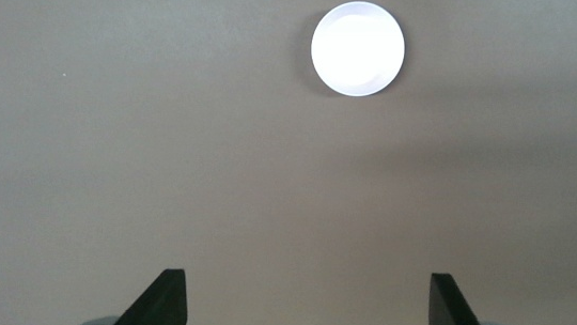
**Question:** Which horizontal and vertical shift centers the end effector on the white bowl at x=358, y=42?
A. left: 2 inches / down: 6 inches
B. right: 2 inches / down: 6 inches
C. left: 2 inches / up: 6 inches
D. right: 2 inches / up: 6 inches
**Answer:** D. right: 2 inches / up: 6 inches

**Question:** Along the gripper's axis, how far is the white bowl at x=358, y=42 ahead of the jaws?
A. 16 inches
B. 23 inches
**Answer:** A. 16 inches

